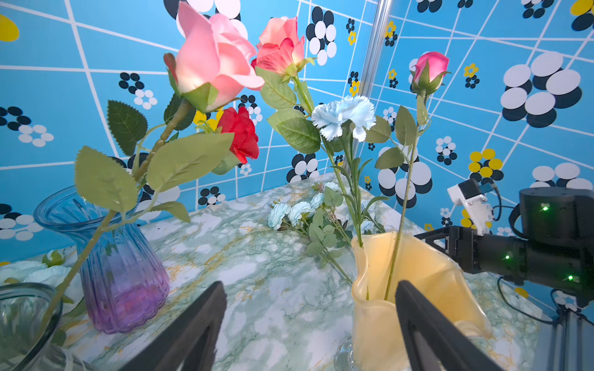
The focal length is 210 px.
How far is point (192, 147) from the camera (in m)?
0.157
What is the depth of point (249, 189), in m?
0.702
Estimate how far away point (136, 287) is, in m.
0.330
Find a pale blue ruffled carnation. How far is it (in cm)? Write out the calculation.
Pixel: (343, 117)
Edges: (311, 118), (375, 118)
Size in the image = 375 - 311 = 64 px
True size: about 7.2 cm
Distance = focal length * true size / size in the image = 210 * 7.2 / 64 = 23.6 cm
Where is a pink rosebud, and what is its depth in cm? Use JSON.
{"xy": [434, 69], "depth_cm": 31.8}
